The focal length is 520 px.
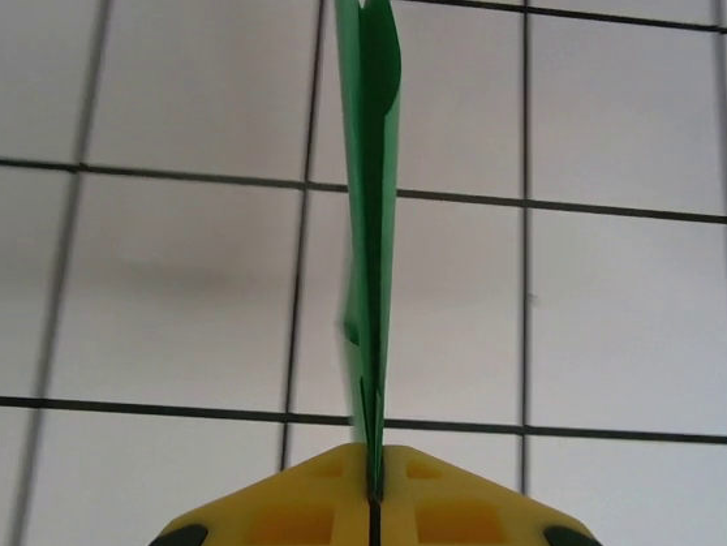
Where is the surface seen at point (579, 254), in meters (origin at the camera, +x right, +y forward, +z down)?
(0.097, 0.231, -0.008)

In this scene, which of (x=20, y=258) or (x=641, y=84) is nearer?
(x=20, y=258)

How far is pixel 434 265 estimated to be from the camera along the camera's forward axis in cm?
22.6

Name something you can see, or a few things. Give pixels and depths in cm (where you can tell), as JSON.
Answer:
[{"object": "paper plane", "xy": [371, 162]}, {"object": "white gridded desk", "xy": [151, 293], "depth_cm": 21.7}]

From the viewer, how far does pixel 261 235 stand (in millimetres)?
225

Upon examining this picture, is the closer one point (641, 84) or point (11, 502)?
point (11, 502)

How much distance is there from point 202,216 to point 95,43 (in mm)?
97

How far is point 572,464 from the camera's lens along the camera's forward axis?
0.701 feet

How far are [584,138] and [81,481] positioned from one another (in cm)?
26.4

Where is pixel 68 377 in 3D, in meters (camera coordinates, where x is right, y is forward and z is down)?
(-0.120, 0.209, 0.043)

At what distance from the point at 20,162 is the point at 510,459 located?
0.25 m

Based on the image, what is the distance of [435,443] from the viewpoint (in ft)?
0.70

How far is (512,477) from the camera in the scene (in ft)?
0.69

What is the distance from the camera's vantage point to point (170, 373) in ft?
0.69

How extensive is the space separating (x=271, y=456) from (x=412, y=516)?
15.5cm

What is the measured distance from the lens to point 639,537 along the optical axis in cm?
21.0

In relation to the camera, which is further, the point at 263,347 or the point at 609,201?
the point at 609,201

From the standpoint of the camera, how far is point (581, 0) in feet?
0.84
